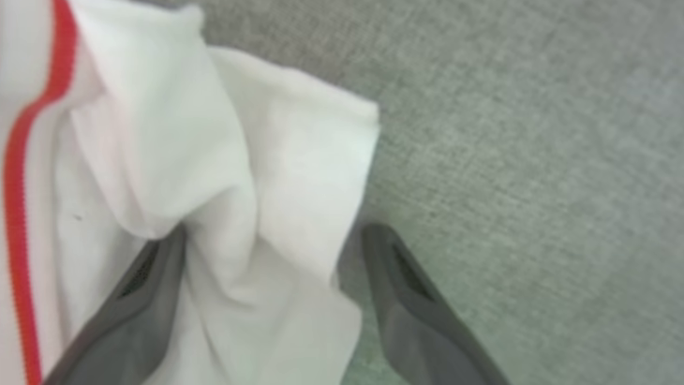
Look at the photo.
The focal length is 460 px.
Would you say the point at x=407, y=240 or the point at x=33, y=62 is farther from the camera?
the point at x=407, y=240
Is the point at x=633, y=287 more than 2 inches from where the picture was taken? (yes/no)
Yes.
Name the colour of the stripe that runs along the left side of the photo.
The stripe is red.
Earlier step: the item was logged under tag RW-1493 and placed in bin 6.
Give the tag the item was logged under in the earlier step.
The item was logged under tag RW-1493.
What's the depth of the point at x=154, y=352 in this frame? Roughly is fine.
About 3 inches from the camera.
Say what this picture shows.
A close-up of white fabric with a coloured stripe, bunched up near two dark gripper fingers over a grey surface.
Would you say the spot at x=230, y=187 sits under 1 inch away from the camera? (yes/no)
No.
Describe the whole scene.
A folded and crumpled white cloth with a red stripe fills the left side of the view, lying on a plain grey, slightly textured surface. Two dark gripper fingers reach in from the bottom edge, with part of the cloth between them. The image is somewhat blurry.
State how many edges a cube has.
A cube has 12 edges.
